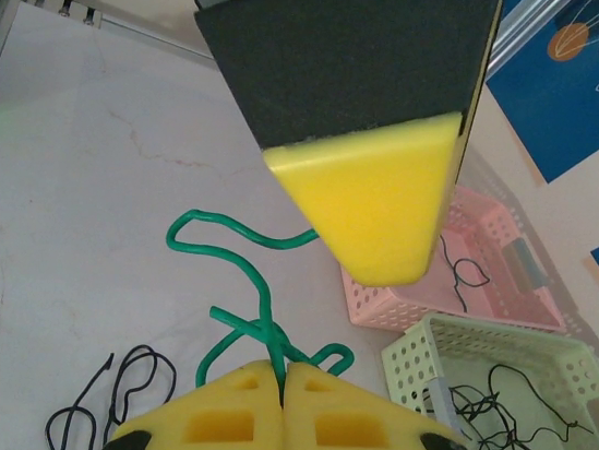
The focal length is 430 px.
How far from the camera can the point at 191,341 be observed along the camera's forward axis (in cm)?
37.1

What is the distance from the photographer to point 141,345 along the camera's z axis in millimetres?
345

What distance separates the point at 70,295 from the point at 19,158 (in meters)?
0.145

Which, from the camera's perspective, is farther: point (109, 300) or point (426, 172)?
point (109, 300)

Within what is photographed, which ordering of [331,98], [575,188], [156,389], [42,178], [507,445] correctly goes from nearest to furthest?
[331,98], [156,389], [42,178], [507,445], [575,188]

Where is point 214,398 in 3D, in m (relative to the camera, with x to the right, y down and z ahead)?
(-0.015, 0.030, 0.073)

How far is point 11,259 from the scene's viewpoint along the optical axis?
329mm

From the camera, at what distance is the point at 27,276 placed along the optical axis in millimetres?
329

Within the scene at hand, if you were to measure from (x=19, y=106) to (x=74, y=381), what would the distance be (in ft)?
0.924

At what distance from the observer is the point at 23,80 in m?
0.433

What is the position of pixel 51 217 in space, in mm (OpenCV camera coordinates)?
(-219, -6, 367)

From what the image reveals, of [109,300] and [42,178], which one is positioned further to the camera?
[42,178]

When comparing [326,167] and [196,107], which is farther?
[196,107]

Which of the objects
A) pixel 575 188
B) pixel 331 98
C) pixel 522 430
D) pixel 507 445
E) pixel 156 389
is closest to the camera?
pixel 331 98

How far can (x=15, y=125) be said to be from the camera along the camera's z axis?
0.399m

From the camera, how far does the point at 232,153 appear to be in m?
0.538

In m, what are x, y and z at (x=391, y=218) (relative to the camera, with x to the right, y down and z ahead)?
(0.017, -0.001, 0.081)

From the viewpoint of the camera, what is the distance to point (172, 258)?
408mm

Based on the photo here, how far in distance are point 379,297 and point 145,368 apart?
0.234m

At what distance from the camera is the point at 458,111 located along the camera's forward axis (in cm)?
7.0

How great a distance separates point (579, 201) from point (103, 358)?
659mm

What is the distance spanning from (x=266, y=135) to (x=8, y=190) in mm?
374

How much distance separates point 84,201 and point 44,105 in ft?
0.410
